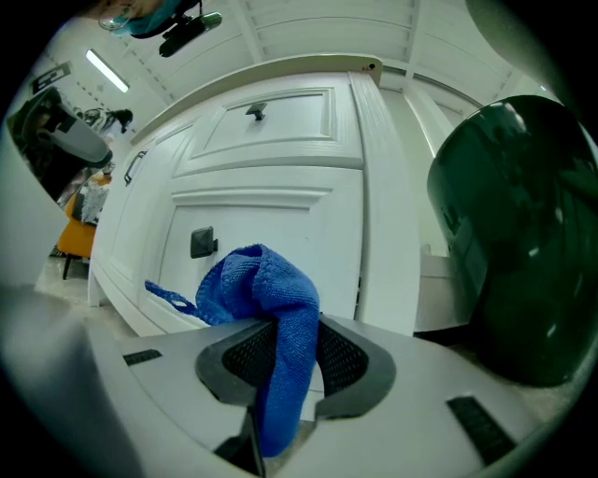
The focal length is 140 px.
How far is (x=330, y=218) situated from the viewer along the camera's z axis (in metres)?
0.126

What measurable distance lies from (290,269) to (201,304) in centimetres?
8.2

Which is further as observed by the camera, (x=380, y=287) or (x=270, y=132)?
(x=270, y=132)

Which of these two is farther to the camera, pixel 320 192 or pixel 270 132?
pixel 270 132

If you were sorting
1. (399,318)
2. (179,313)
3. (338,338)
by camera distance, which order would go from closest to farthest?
(338,338) < (399,318) < (179,313)

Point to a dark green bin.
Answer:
(514, 233)

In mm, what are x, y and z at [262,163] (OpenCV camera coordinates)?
(-46, -97, 154)

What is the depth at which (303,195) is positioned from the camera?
0.438ft

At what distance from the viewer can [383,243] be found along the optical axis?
4.44 inches

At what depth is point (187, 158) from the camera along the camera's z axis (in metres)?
0.186

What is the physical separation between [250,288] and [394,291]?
0.374 feet

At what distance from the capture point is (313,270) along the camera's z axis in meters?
0.120

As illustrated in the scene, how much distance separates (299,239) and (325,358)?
9.7 centimetres

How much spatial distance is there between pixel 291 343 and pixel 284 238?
0.285 ft

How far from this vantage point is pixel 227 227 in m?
0.145

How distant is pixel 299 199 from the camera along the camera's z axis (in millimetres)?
134

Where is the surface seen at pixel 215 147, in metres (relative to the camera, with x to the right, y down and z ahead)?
(-0.139, -0.160, 0.184)

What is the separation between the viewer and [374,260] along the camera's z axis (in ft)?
0.365
